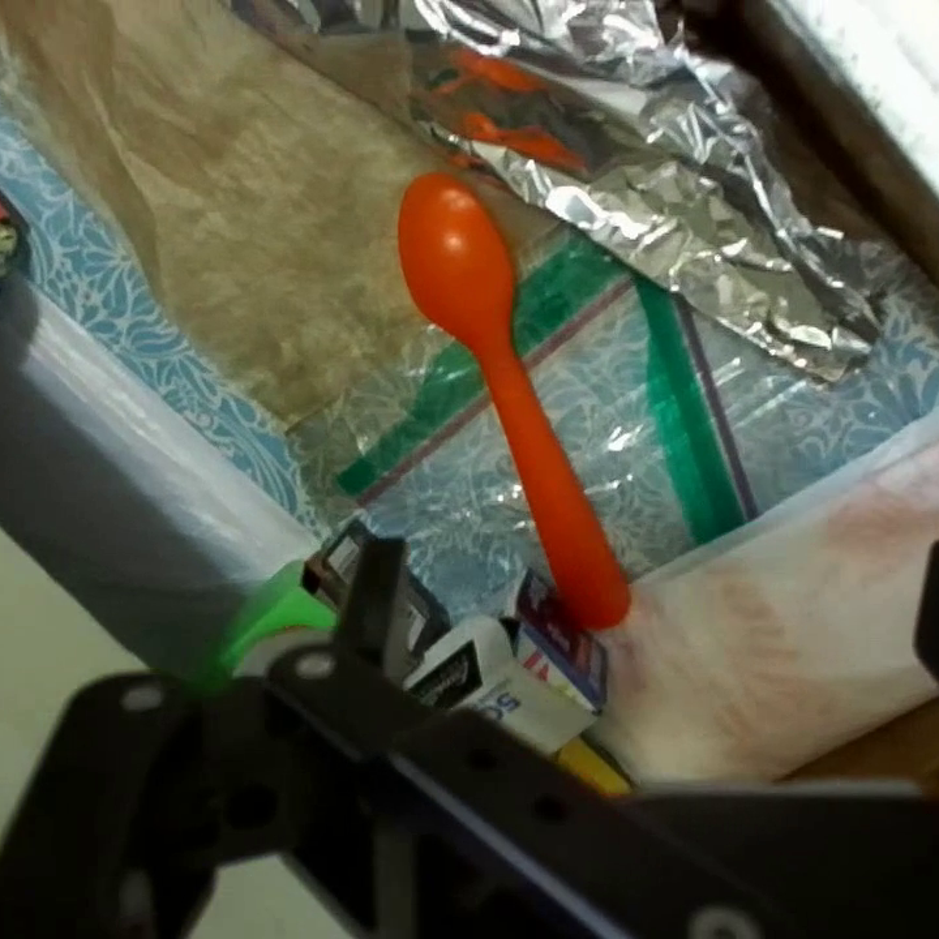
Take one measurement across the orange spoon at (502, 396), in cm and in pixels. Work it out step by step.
True size ≈ 15.4 cm
Edge pixels: (424, 175), (585, 626)
Apparent size = √((585 − 424)² + (626 − 175)²) = 479 px
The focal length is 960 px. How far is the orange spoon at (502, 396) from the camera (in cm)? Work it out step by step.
Depth = focal length × true size ÷ apparent size = 960 × 15.4 ÷ 479 = 30.9 cm
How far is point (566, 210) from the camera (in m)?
0.278
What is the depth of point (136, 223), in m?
0.308
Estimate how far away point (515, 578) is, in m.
0.328
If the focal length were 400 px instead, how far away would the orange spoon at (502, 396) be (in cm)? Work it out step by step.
Depth = focal length × true size ÷ apparent size = 400 × 15.4 ÷ 479 = 12.9 cm
